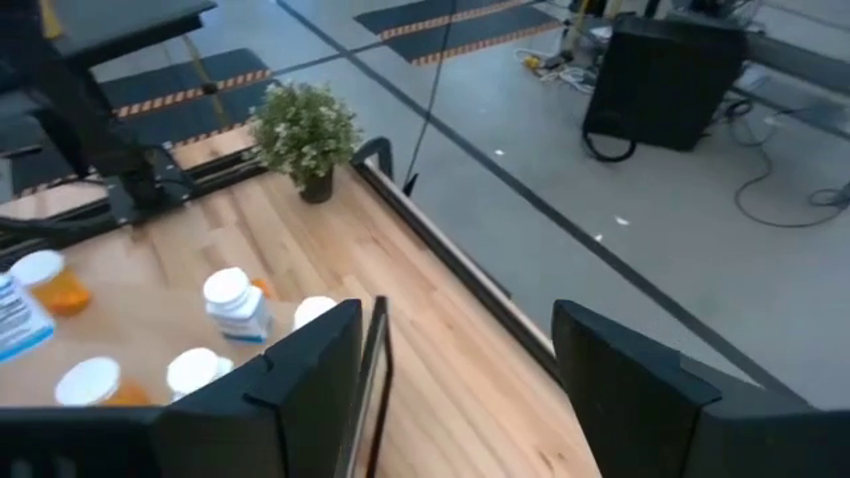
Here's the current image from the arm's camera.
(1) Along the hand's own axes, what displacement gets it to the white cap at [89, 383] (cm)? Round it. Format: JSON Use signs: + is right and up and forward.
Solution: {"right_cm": -29, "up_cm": -18, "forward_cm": 19}
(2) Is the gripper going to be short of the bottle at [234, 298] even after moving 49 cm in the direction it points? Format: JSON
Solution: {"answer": false}
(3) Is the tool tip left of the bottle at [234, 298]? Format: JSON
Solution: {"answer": false}
